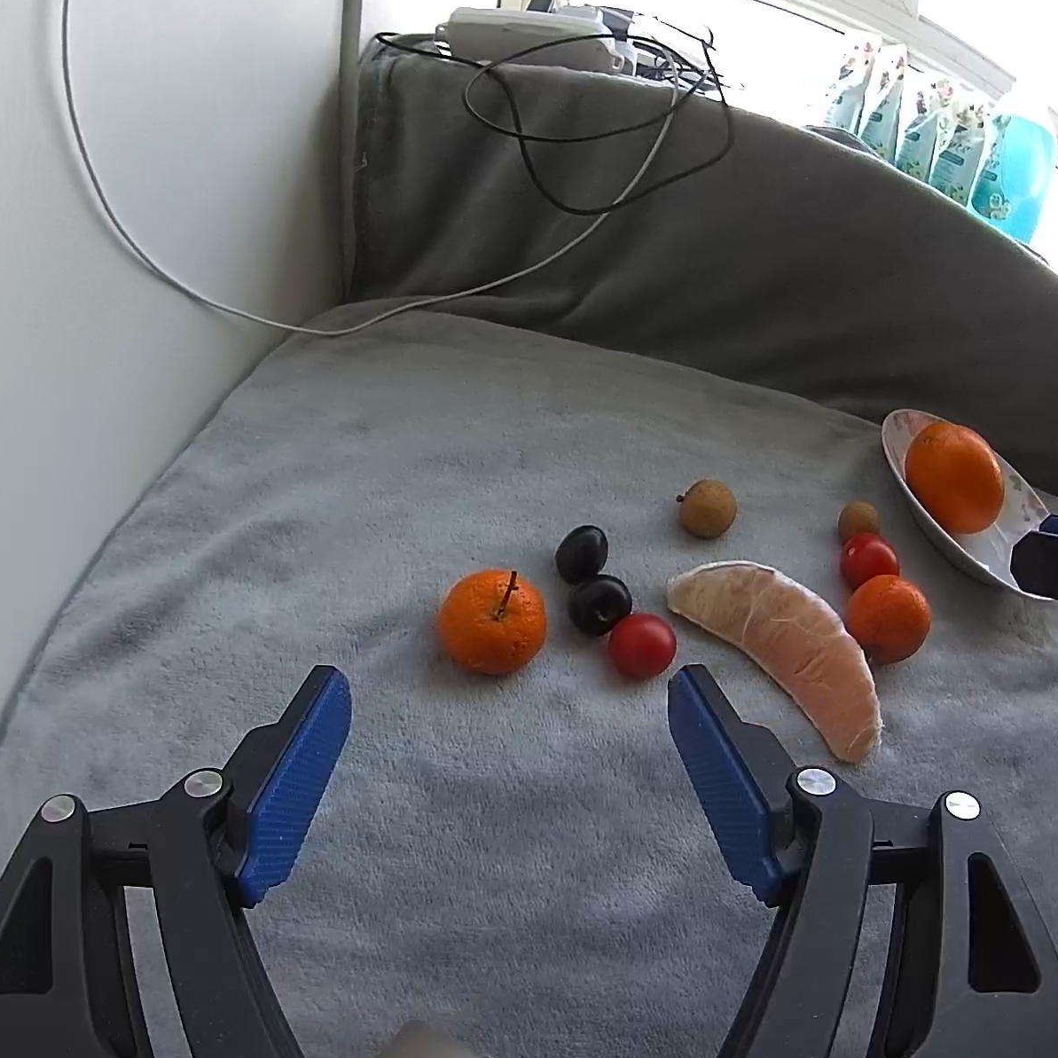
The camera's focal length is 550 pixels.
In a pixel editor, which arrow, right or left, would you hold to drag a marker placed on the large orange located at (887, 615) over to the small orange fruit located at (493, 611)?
Left.
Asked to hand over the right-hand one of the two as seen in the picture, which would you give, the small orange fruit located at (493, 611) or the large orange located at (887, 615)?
The large orange.
